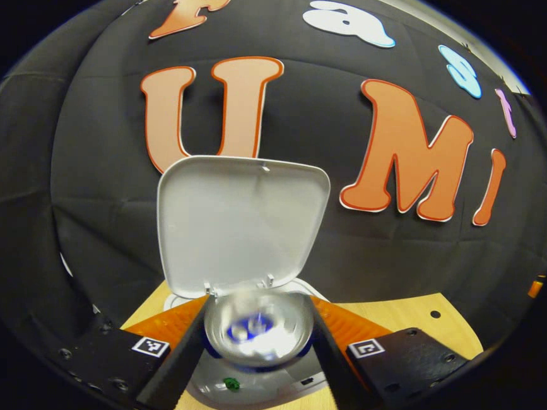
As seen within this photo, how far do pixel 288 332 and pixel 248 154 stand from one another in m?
0.352

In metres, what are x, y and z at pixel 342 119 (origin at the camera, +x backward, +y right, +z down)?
(-0.358, 0.140, -0.194)

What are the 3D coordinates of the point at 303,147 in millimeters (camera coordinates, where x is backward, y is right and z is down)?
(-381, 60, -129)

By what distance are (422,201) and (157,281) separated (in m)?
0.844

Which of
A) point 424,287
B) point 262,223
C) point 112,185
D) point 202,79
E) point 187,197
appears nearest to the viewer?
point 187,197

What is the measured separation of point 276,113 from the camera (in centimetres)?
35.7

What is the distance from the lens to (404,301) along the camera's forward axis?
0.610 meters

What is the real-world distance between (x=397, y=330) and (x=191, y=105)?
3.085ft

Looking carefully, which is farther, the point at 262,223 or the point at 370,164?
the point at 370,164

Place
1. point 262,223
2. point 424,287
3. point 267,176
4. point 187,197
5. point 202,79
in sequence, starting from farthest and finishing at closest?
point 424,287 → point 202,79 → point 262,223 → point 267,176 → point 187,197

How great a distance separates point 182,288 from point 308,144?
358 millimetres

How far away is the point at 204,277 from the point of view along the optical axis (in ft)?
0.805

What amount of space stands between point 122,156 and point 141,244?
28.3 cm

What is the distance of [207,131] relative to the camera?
37.9 cm

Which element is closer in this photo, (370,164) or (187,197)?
(187,197)

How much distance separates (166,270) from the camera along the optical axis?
210 millimetres

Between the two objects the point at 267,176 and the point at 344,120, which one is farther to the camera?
the point at 344,120

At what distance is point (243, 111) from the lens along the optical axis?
34.8 cm

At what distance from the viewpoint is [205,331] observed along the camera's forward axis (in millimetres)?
88

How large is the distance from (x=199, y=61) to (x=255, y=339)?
528 mm

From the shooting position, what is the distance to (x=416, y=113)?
0.329 meters

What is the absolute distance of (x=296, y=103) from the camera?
0.350 meters

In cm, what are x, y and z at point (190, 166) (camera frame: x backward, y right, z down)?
(-17.8, -7.8, -4.2)
